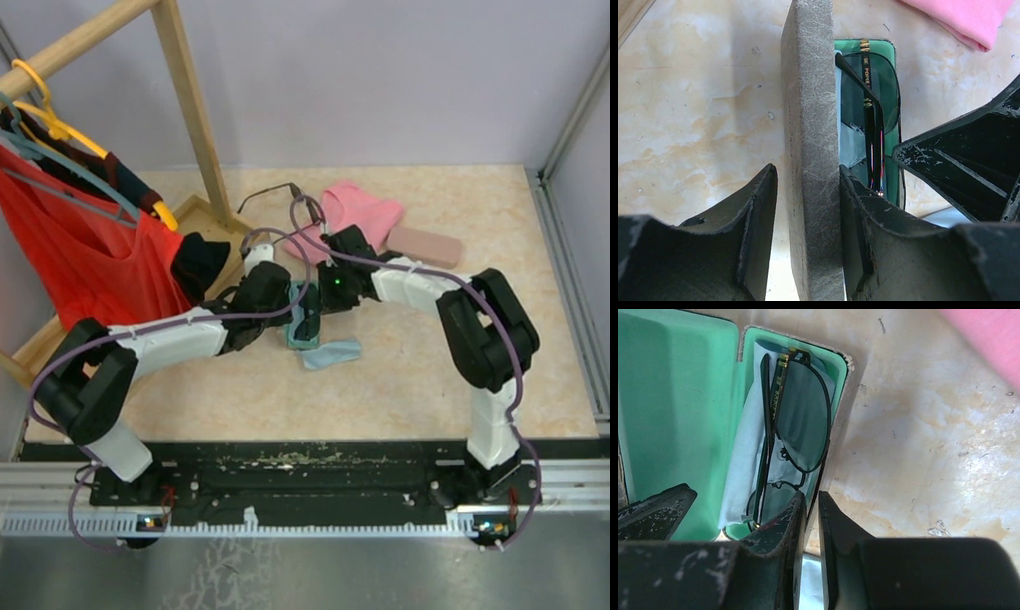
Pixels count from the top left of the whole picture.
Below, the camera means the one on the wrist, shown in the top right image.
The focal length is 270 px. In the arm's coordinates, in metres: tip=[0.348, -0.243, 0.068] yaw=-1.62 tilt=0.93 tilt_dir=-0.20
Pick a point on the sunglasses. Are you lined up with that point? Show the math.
Sunglasses: pixel (872, 130)
Spot straight below the gripper: (806, 171)
Offset right in the image ≈ 0.050 m
Offset up in the image ≈ 0.025 m
Image right, in the arm's axes = (cos(yaw), sin(yaw)) = (cos(-1.62), sin(-1.62)) = (-0.049, -0.999)
Image up, in the arm's axes = (-sin(yaw), cos(yaw)) = (0.999, -0.049)
Move = offset right * image right + offset up * image up = 0.050 * (-0.049, -0.999) + 0.025 * (0.999, -0.049) = (0.023, -0.051) m
Goal = tip + move = (0.348, -0.243) + (0.023, -0.051) = (0.371, -0.294) m
Distance to move = sqrt(0.023^2 + (-0.051)^2) = 0.056 m
Lined up (within 0.02 m)? 0.056 >= 0.02, so no
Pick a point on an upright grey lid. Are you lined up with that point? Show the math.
Upright grey lid: pixel (811, 109)
Spot straight below the gripper: (806, 171)
Offset right in the image ≈ -0.004 m
Offset up in the image ≈ 0.030 m
Image right, in the arm's axes = (cos(yaw), sin(yaw)) = (cos(-1.62), sin(-1.62)) = (-0.049, -0.999)
Image up, in the arm's axes = (-sin(yaw), cos(yaw)) = (0.999, -0.049)
Move = offset right * image right + offset up * image up = -0.004 * (-0.049, -0.999) + 0.030 * (0.999, -0.049) = (0.030, 0.003) m
Goal = tip + move = (0.348, -0.243) + (0.030, 0.003) = (0.378, -0.240) m
Distance to move = sqrt(0.030^2 + 0.003^2) = 0.030 m
Lined up (within 0.02 m)? 0.030 >= 0.02, so no
